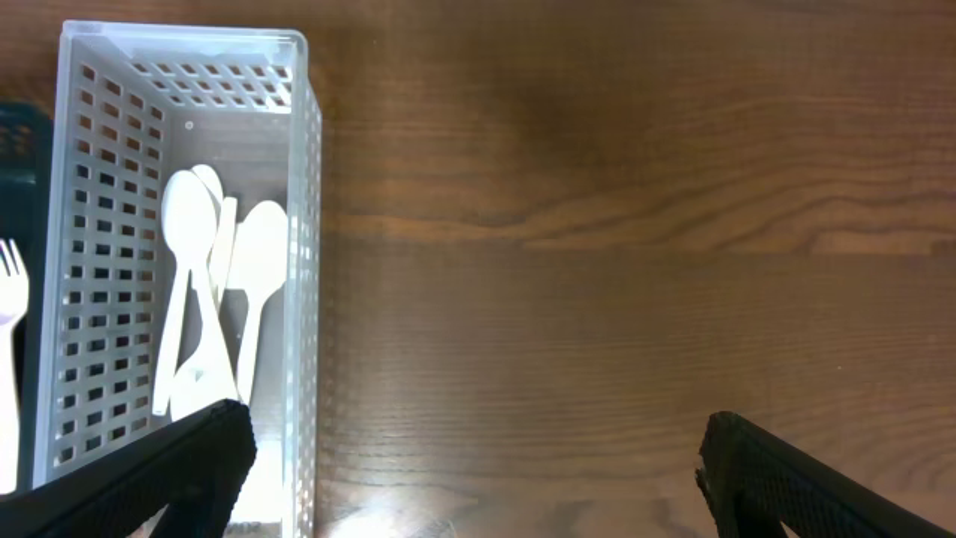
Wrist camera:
* **range to the white spoon at (257, 275) from gripper tips:** 27.7 cm
* **planar end effector move to the white basket at (181, 96):** 19.4 cm to the left, 4.2 cm up
* **forward gap from the gripper tips along the gripper's axis to the white basket at (181, 96):** 26.1 cm
